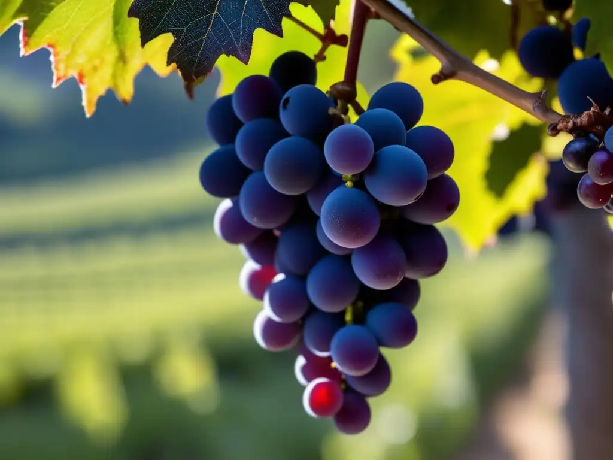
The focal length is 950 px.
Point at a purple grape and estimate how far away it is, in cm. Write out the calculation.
Position in the image: (396, 176)
Edges: (364, 179), (427, 172)
Size in the image = √((427 − 364)² + (179 − 172)²) = 63 px
Real size ≈ 1.6 cm
Distance = focal length × real size / size in the image = 950 × 1.6 / 63 = 24.1 cm
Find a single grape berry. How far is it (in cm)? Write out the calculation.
Position in the image: (545, 51)
Edges: (517, 55), (571, 48)
Size in the image = √((571 − 517)² + (55 − 48)²) = 54 px
Real size ≈ 1.7 cm
Distance = focal length × real size / size in the image = 950 × 1.7 / 54 = 29.9 cm
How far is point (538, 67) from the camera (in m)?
0.30
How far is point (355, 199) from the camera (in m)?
0.24
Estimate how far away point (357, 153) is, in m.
0.23
